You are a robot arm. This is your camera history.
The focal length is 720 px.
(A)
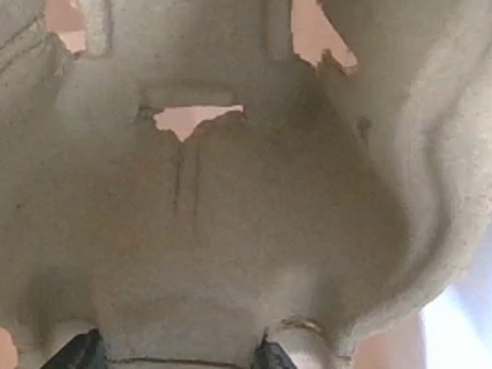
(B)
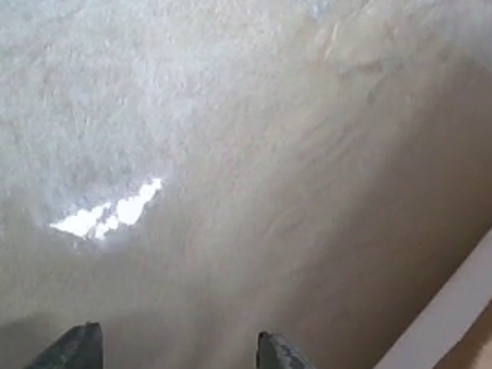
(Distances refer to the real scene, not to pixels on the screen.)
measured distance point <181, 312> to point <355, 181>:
6.3 cm
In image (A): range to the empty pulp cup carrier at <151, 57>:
14.5 cm
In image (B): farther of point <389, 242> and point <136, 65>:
point <389, 242>
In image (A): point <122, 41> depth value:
14.2 cm
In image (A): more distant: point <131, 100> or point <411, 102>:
point <131, 100>
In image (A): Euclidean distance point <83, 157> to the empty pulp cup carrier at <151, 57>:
2.5 cm
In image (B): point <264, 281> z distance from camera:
18.9 cm
